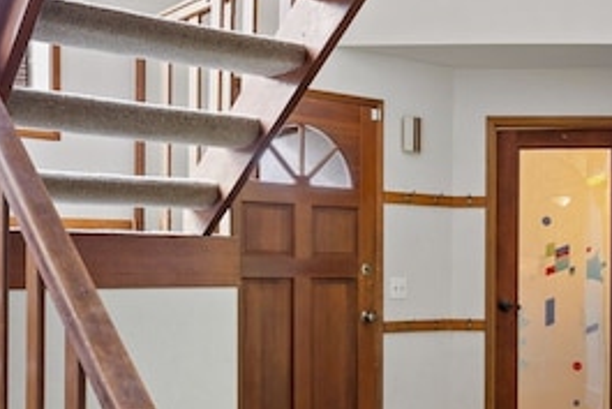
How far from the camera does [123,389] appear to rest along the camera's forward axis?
4.62 ft

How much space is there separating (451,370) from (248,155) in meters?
2.31

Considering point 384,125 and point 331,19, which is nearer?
point 331,19

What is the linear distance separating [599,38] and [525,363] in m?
1.76

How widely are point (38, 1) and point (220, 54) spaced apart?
21.4 inches

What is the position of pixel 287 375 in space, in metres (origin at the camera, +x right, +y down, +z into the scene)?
(-0.09, 0.85, 4.14)

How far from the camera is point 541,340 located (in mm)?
4548

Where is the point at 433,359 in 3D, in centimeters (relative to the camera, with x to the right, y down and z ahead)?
(70, 85, 455)

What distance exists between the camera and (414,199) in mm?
4570

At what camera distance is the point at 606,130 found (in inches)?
178

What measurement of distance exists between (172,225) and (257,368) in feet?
2.97

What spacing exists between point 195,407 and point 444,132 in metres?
2.40

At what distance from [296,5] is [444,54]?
1916mm

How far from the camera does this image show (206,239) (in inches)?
114

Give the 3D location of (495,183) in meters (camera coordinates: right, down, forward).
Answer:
(1.06, -0.11, 4.66)

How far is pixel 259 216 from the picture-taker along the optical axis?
4145 millimetres

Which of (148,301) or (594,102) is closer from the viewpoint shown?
(148,301)

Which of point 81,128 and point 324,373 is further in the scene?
point 324,373

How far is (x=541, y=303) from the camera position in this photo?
180 inches

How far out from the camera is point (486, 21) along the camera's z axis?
13.9 feet

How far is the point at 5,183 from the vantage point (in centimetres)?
182
